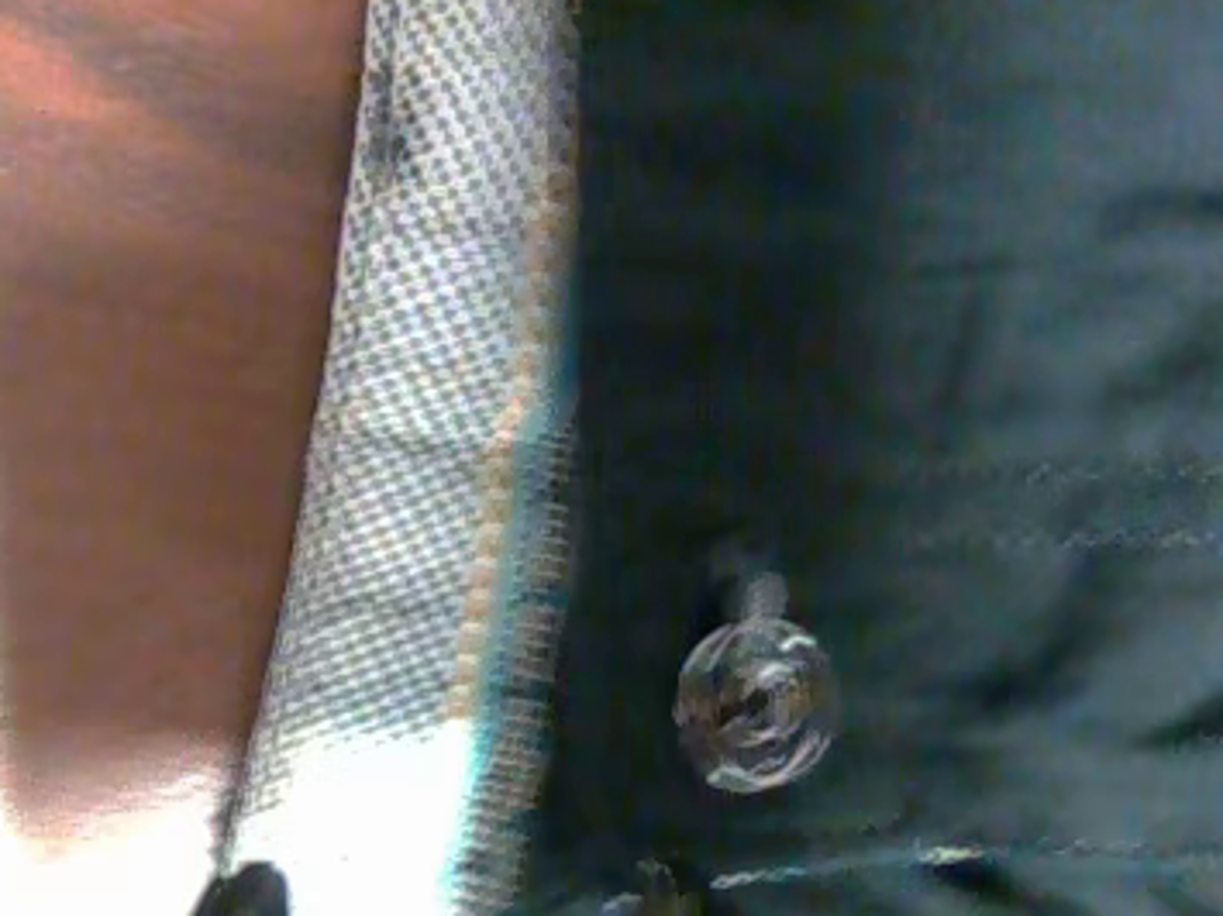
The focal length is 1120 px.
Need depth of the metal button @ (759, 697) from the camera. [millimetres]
It's about 121 mm away.
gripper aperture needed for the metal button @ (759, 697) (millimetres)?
roughly 18 mm
